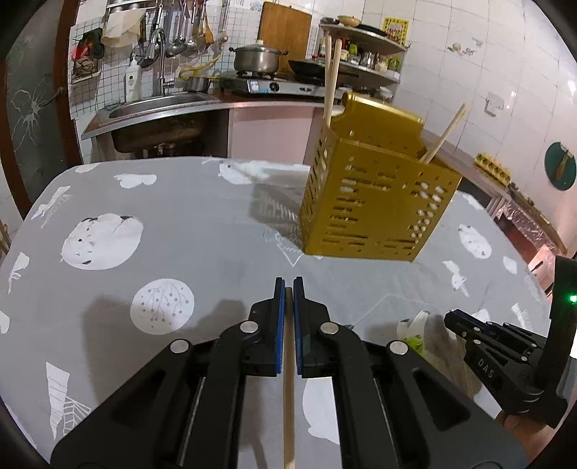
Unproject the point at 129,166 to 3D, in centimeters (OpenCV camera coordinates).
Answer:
(-28.0, -11.1, 30.8)

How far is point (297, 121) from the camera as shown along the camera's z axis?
113.8 cm

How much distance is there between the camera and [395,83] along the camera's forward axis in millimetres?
1454

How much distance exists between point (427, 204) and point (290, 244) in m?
0.160

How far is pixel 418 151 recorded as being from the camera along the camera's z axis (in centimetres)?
23.9

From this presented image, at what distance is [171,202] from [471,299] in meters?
0.431

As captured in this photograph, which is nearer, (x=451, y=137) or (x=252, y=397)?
(x=252, y=397)

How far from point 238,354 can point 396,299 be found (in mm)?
205

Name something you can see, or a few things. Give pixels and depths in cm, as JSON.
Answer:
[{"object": "wooden chopstick", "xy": [289, 397], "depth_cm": 8.8}, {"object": "yellow utensil holder", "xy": [375, 202], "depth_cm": 20.0}, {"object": "grey tablecloth", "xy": [180, 235], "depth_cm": 22.7}]

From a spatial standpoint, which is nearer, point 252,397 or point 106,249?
point 252,397

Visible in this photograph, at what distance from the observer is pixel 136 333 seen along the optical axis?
0.453 ft

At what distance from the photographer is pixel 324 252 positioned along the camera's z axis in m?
0.242

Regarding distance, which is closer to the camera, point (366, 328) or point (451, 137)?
point (366, 328)

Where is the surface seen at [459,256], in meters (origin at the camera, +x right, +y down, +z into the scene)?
(0.280, 0.043, 0.283)

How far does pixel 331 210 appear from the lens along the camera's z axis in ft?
0.675

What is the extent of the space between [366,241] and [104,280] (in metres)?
0.280

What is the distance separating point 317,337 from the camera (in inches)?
2.78

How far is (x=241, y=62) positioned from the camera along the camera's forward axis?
0.901 m
